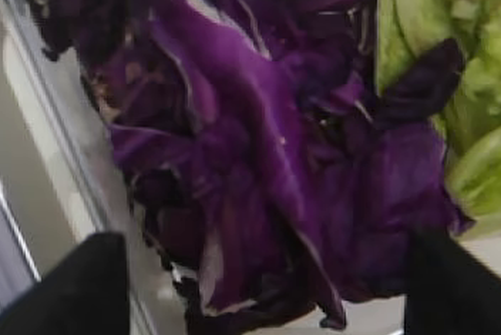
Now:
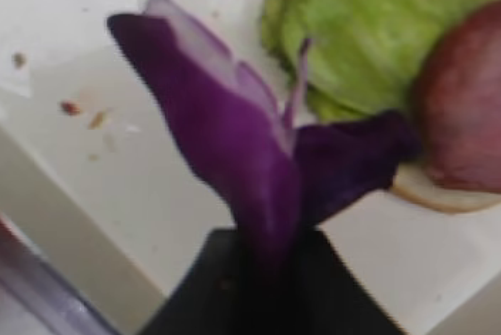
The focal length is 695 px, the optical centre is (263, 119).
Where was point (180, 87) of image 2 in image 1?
moved
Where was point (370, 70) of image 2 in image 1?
out of view
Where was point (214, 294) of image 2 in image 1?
on the gripper
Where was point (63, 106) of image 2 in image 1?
out of view
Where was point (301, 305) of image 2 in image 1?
on the gripper
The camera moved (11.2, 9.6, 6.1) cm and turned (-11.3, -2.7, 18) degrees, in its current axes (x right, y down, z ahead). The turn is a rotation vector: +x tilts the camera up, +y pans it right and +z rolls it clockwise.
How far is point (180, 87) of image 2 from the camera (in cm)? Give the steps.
In image 1: it moved, so can't triangulate
Estimated depth ≈ 11.1 cm
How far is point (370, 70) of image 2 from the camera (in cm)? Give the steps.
In image 1: out of view, so can't triangulate
Estimated depth ≈ 18.0 cm
